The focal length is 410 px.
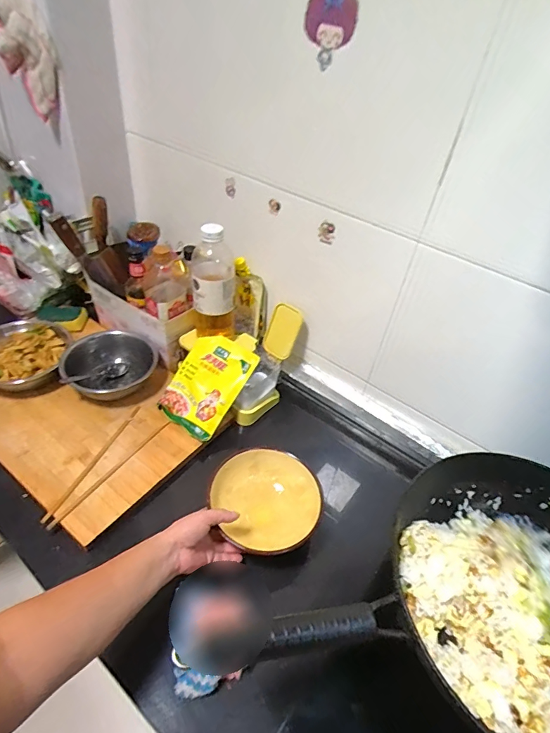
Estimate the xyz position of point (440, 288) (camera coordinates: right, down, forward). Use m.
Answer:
(0.268, -0.127, 0.663)

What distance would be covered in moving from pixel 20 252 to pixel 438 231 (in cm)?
84.6

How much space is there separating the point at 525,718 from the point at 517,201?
588mm

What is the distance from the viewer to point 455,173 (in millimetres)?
550

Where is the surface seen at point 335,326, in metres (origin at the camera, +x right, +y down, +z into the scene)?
(0.152, -0.100, 1.035)

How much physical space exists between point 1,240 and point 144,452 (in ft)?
2.018

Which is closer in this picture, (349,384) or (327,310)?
(349,384)

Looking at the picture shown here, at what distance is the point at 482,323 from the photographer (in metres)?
0.678

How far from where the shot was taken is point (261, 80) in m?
1.154

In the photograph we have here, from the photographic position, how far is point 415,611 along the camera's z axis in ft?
1.458

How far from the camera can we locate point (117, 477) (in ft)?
2.232

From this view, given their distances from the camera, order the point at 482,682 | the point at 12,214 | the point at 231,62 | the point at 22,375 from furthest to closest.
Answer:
the point at 231,62, the point at 12,214, the point at 22,375, the point at 482,682

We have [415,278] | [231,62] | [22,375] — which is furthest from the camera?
[231,62]

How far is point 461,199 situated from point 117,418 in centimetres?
67.1

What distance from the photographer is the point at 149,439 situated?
2.436 feet

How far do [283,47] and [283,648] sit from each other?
1403 mm

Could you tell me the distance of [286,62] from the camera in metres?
1.189

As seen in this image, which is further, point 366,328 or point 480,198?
point 366,328

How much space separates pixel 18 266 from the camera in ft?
2.948

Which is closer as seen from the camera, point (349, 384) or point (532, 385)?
point (532, 385)

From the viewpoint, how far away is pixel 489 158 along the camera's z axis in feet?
1.741

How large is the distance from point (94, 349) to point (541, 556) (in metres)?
0.817

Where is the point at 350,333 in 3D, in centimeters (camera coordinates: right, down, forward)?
(19.4, -8.4, 105.1)
